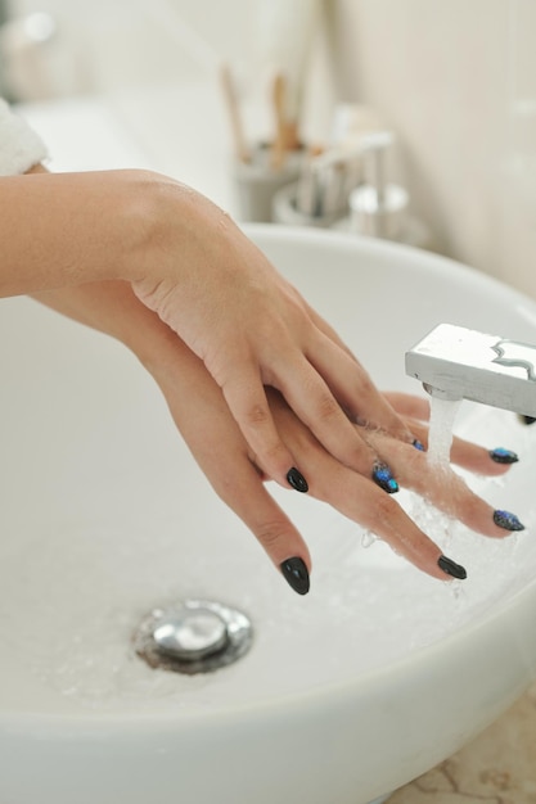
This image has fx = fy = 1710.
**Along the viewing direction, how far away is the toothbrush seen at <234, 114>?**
Approx. 153 centimeters

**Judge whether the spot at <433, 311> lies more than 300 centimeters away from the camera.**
No

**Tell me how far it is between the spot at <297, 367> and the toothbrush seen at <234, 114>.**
Approx. 53 centimeters

